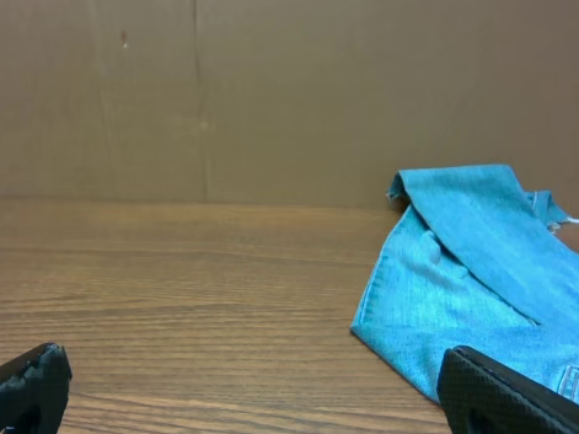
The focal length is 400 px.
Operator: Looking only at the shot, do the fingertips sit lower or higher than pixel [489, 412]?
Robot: higher
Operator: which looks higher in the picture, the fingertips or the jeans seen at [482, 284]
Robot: the jeans seen at [482, 284]
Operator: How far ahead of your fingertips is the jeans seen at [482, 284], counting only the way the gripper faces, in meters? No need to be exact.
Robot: 0.30 m
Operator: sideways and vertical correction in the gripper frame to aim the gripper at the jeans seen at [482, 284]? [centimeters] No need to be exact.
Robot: 25 cm right and 17 cm down
